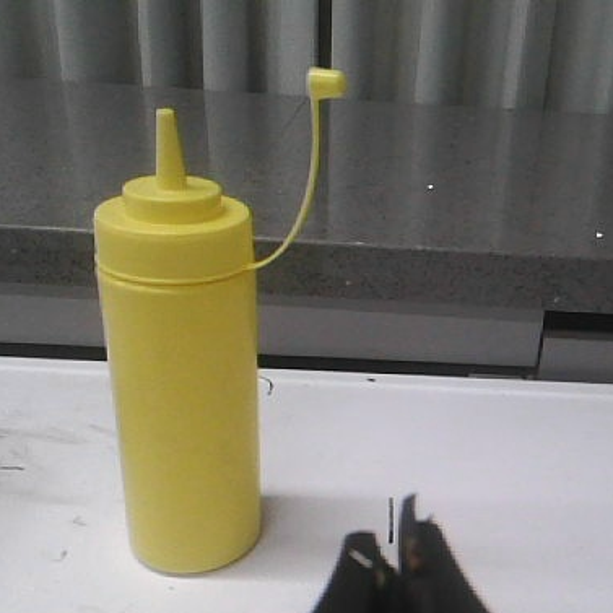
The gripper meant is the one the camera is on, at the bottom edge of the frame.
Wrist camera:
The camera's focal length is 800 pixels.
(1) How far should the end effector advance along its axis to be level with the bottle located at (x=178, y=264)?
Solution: 198 mm
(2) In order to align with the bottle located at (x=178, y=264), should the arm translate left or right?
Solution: left
